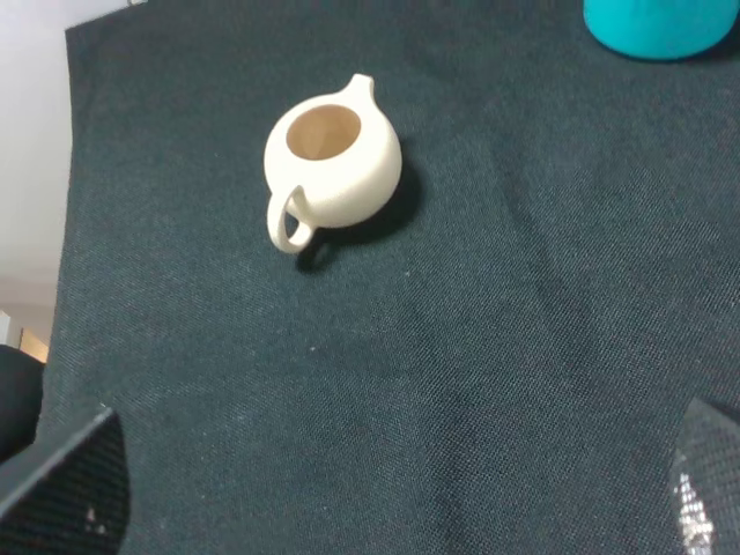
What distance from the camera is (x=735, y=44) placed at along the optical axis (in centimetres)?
49.3

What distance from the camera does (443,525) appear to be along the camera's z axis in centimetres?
35.4

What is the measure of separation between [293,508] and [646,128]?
326 millimetres

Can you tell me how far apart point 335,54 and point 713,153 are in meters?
0.285

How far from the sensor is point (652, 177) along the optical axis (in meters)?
0.446

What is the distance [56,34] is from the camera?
2.127 feet

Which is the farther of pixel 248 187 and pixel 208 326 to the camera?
pixel 248 187

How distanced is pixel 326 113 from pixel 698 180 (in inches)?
9.27

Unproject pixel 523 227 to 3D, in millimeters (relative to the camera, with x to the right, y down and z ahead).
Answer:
(96, -29, 441)

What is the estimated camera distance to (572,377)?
385 millimetres

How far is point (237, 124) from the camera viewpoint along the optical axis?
534mm

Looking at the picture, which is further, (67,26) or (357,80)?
(67,26)

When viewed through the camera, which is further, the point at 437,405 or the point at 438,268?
the point at 438,268

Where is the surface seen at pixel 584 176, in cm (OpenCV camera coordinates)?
(13.9, -6.3, 45.5)

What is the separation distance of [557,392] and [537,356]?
0.076ft

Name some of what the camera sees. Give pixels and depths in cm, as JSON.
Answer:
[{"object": "teapot", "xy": [332, 164], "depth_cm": 42.0}]

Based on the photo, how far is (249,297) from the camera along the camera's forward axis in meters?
0.447

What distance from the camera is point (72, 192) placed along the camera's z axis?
0.524m
